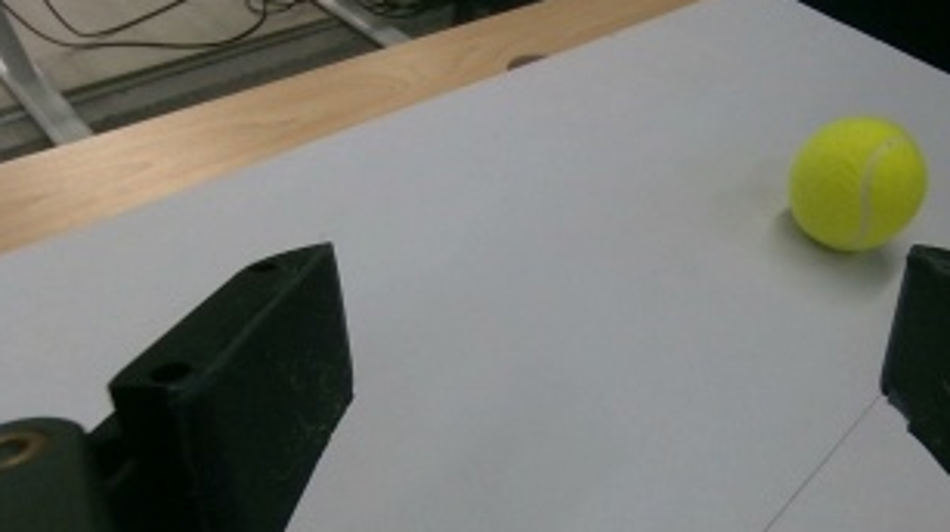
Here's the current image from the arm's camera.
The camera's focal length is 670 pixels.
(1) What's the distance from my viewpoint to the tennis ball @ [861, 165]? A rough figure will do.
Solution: About 32 cm
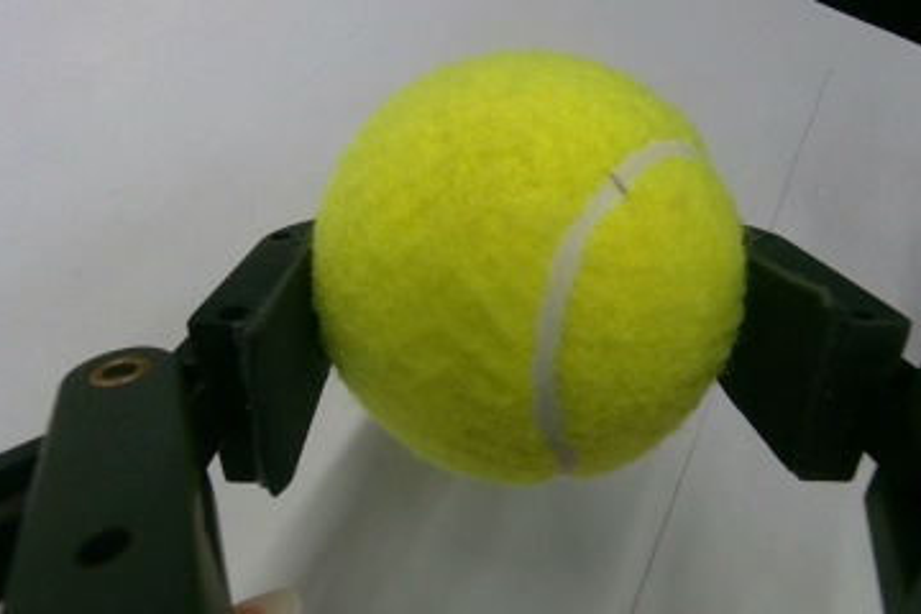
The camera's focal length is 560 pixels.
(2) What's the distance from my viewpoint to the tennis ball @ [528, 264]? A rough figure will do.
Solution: About 7 cm
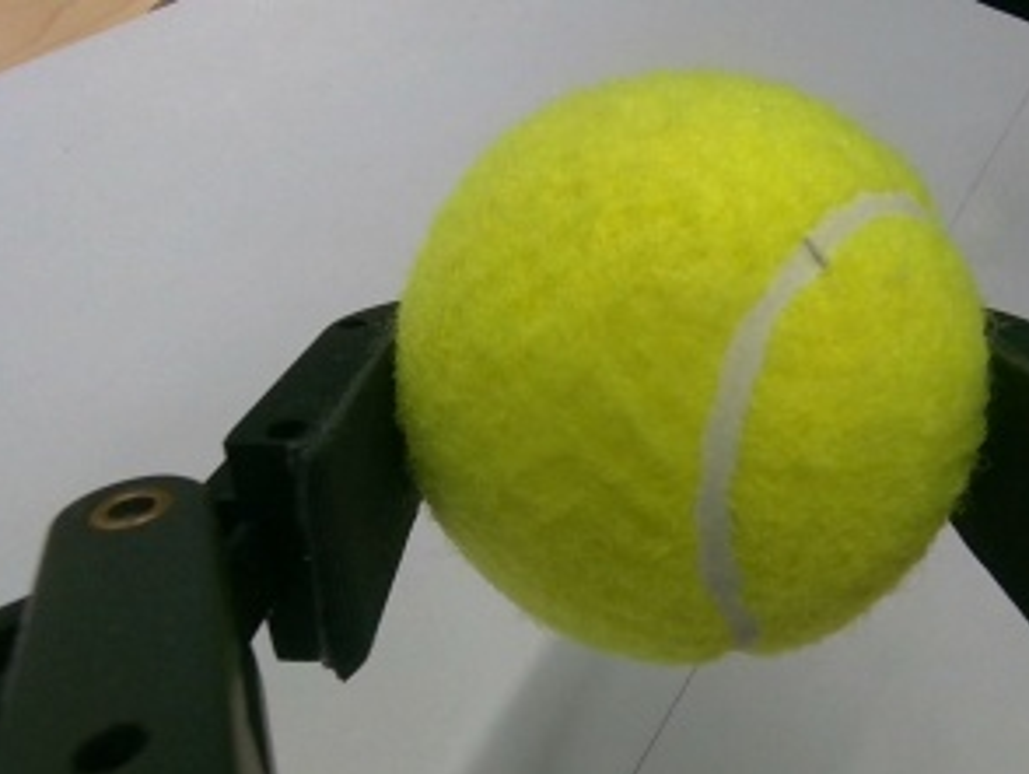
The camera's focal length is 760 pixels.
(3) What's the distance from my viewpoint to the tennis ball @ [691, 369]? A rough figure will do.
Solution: About 7 cm
